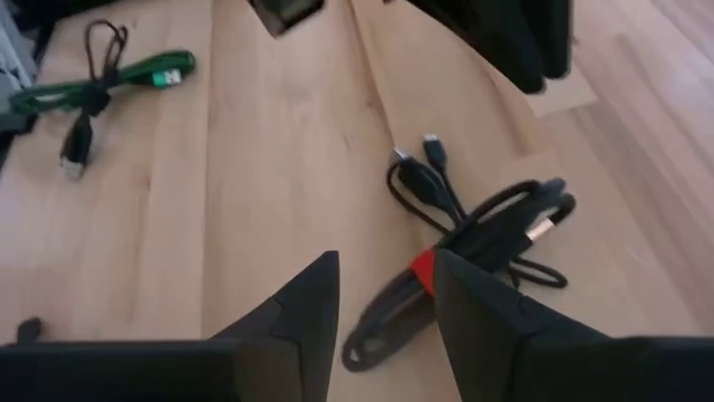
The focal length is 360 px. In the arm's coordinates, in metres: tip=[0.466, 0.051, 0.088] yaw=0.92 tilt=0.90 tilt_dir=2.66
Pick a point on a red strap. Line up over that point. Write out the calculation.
Red strap: pixel (422, 264)
Where the gripper would land: (409, 316)
Gap right in the picture ~ 0.008 m
Gap up in the picture ~ 0.022 m
Picture right, in the arm's axes = (cos(yaw), sin(yaw)) = (cos(0.92), sin(0.92)) = (0.606, 0.796)
Picture up, in the arm's axes = (-sin(yaw), cos(yaw)) = (-0.796, 0.606)
Move = gap right * picture right + gap up * picture up = 0.008 * (0.606, 0.796) + 0.022 * (-0.796, 0.606) = (-0.013, 0.020) m
New position = tip + move = (0.466, 0.051) + (-0.013, 0.020) = (0.453, 0.071) m
Distance to move = sqrt((-0.013)**2 + 0.020**2) = 0.024 m
Lined up to begin with (within 0.02 m)? 0.024 >= 0.02, so no
